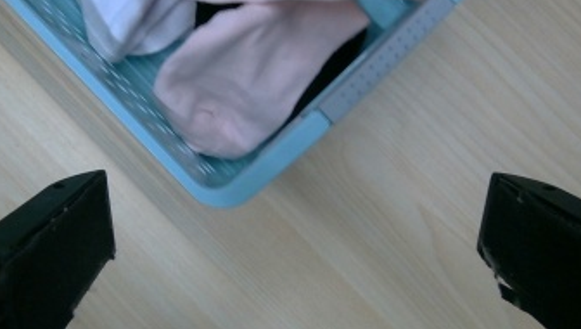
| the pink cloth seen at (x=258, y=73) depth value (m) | 0.204 |
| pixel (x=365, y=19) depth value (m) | 0.209 |
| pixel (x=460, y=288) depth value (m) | 0.258 |
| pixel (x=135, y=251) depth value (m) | 0.241 |
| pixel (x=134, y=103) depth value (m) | 0.186 |
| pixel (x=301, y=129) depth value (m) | 0.168 |
